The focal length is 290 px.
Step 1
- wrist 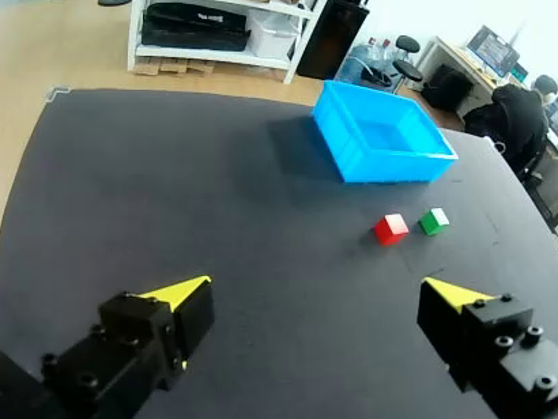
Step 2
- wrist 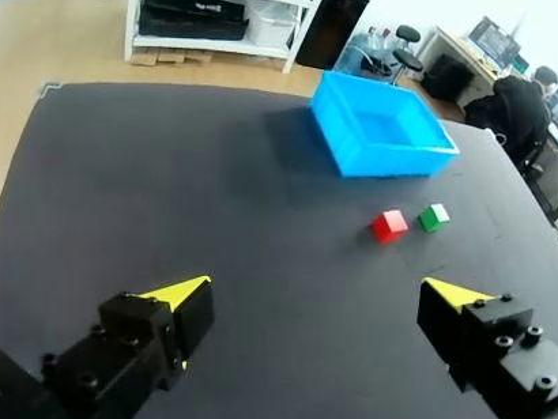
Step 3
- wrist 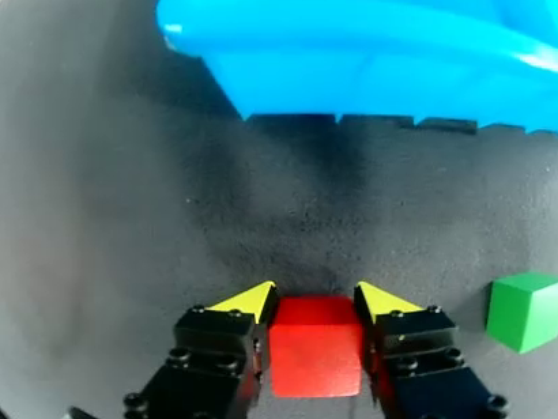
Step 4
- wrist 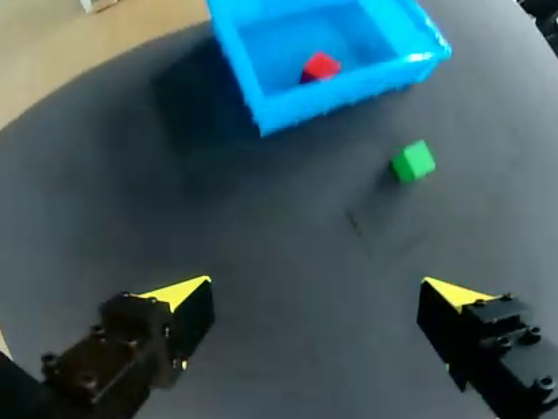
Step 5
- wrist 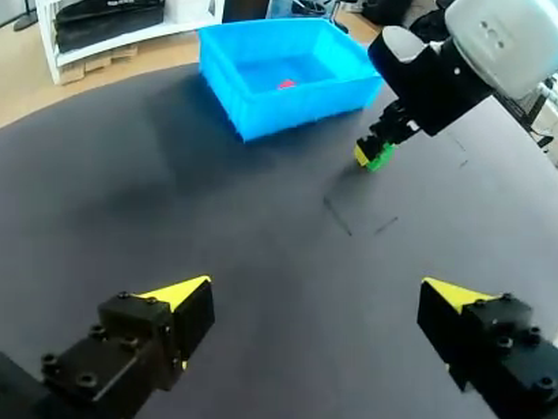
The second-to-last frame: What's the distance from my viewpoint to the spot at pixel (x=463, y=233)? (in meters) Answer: Looks like 0.275 m.
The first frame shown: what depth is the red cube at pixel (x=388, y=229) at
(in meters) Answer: I'd estimate 0.348 m.
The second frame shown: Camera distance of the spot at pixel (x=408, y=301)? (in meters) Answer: Roughly 0.312 m.
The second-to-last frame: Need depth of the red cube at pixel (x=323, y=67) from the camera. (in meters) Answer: Maybe 0.258 m.
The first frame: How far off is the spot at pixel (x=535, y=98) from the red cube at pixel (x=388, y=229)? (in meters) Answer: Around 1.978 m, point to point.
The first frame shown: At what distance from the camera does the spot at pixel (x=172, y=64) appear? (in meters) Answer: Approximately 1.544 m.
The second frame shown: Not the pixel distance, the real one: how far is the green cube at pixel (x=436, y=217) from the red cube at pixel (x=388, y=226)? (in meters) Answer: 0.100 m
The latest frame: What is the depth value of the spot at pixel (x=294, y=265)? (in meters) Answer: Estimated at 0.265 m.
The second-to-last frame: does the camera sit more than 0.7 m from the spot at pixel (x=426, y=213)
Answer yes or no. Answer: No
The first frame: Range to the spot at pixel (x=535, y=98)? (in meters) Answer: The spot at pixel (x=535, y=98) sits about 1.251 m away.
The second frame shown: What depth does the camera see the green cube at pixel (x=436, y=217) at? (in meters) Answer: Roughly 0.372 m from the viewpoint.
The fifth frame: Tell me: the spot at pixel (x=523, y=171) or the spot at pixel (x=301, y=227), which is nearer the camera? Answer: The spot at pixel (x=301, y=227) is closer.
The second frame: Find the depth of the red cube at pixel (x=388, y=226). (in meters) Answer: I'd say 0.335 m.
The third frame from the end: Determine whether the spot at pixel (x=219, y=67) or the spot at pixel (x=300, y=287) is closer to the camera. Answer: That would be the spot at pixel (x=219, y=67).
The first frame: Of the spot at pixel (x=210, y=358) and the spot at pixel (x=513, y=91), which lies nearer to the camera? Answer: The nearer one is the spot at pixel (x=210, y=358).
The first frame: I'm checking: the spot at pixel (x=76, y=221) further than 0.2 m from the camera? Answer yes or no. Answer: Yes
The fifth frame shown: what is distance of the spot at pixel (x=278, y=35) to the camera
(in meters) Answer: 0.386 m from the camera.
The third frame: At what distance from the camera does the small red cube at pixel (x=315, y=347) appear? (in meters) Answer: Roughly 0.084 m from the viewpoint.
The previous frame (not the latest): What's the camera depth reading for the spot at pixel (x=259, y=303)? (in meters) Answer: It's about 0.255 m away.
